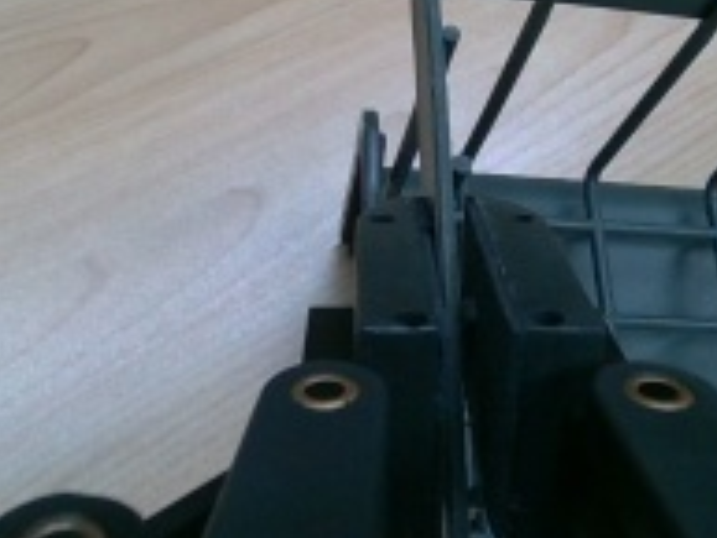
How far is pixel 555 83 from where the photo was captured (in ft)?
0.766

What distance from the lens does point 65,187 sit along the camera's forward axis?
199 mm

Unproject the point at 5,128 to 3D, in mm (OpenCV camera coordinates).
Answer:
(-90, -36, 203)

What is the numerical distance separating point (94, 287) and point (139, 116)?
49mm

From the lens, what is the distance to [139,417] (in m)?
0.181

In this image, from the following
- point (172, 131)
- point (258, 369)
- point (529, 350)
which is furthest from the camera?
point (172, 131)

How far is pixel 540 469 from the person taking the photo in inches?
3.12

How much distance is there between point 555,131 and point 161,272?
0.115m

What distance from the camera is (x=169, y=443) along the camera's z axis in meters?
0.180

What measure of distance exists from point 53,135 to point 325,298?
81 millimetres

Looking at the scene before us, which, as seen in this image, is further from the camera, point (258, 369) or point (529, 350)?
point (258, 369)

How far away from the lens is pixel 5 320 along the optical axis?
0.606 ft

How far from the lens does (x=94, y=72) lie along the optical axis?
0.701ft

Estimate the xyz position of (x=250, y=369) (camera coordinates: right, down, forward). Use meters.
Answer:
(-0.025, 0.023, 0.189)

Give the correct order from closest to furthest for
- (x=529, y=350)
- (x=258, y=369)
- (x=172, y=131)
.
(x=529, y=350) < (x=258, y=369) < (x=172, y=131)

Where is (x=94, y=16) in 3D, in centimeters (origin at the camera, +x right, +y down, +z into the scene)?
(-7.3, -7.0, 22.1)

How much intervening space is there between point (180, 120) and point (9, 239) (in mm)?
52

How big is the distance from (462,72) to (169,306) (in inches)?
4.21

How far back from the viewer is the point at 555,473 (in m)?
0.079

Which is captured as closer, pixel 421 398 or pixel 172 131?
pixel 421 398

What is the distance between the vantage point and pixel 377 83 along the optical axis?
225 millimetres

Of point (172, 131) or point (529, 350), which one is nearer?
point (529, 350)

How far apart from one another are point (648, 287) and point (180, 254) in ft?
0.364
